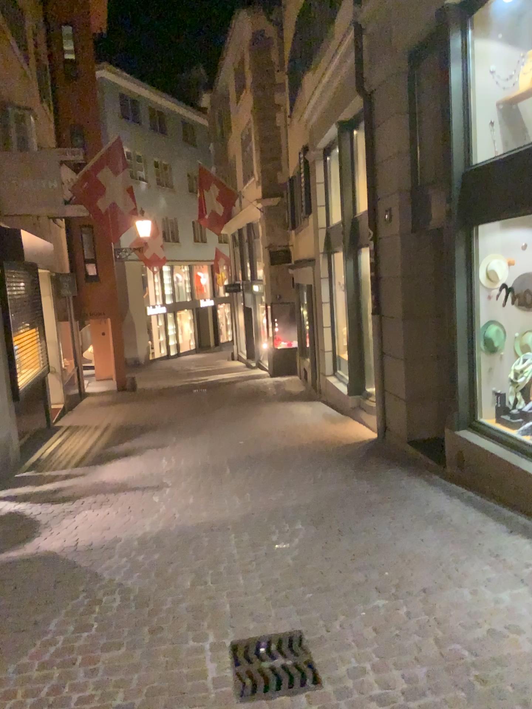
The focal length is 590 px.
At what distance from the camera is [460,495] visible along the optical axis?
192 inches

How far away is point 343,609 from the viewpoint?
10.5 ft

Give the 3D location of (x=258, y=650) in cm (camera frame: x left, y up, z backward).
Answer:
(3, -148, -288)

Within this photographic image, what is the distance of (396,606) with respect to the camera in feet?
10.4

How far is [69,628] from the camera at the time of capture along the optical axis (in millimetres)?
3174

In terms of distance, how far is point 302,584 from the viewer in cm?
354

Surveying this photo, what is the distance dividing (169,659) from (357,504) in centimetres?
238

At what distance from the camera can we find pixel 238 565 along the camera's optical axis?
12.8ft

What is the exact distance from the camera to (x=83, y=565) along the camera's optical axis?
13.2ft

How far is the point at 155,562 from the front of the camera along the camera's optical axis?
4008 mm

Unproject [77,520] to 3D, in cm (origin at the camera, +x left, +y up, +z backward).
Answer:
(157, -146, -495)

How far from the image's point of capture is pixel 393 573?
11.7ft

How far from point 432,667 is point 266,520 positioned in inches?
87.3

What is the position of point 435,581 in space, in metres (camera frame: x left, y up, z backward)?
(-0.99, -1.36, -3.42)
